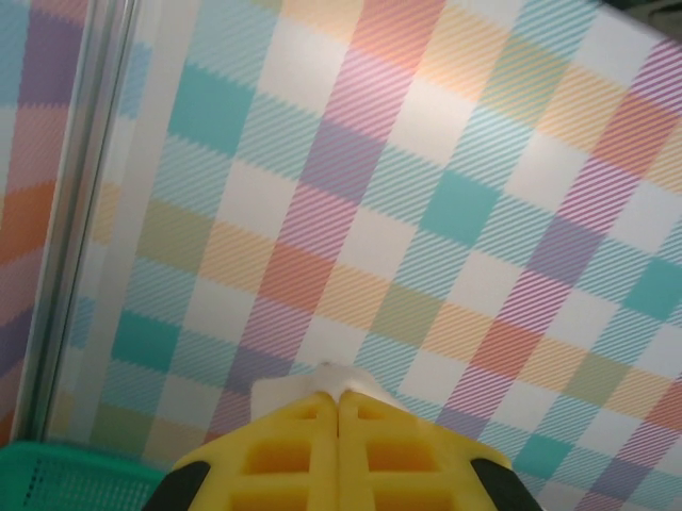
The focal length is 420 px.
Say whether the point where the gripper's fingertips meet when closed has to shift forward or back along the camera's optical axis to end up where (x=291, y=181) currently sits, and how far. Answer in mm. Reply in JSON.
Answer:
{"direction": "forward", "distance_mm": 456}

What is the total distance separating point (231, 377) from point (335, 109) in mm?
426

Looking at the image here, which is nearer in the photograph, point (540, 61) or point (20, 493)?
point (540, 61)

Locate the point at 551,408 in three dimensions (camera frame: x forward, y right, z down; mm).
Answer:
(704, 368, 257)

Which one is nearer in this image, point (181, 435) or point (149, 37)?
point (149, 37)

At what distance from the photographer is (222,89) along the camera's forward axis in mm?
506

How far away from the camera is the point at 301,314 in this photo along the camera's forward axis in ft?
2.028

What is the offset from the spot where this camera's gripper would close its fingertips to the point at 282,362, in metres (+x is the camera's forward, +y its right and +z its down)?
(0.553, -0.081, 0.128)

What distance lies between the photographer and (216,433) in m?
0.688

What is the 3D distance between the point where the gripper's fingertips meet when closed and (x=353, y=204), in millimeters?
484

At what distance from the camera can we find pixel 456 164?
0.551m

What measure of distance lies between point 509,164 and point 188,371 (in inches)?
21.88

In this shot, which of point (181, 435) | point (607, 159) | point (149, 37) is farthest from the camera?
point (181, 435)

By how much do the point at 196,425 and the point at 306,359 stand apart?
0.720 ft

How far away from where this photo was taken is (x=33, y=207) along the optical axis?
18.42 inches

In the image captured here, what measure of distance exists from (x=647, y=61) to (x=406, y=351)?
499mm

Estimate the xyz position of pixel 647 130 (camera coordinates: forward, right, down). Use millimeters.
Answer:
(547, 413, -167)

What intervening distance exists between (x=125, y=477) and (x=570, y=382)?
28.49 inches

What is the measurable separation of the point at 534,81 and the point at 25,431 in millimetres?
881

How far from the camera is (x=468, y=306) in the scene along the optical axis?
2.056 ft

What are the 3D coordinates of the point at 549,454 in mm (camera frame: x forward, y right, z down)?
(740, 383, 353)

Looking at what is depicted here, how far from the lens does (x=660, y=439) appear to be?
2.428ft

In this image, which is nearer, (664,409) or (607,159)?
(607,159)

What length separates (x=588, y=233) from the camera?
1.952ft

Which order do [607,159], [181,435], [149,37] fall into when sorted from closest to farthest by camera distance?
1. [149,37]
2. [607,159]
3. [181,435]

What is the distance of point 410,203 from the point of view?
567 mm

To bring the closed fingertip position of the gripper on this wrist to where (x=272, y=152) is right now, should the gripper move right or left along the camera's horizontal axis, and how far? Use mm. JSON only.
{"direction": "left", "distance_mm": 81}
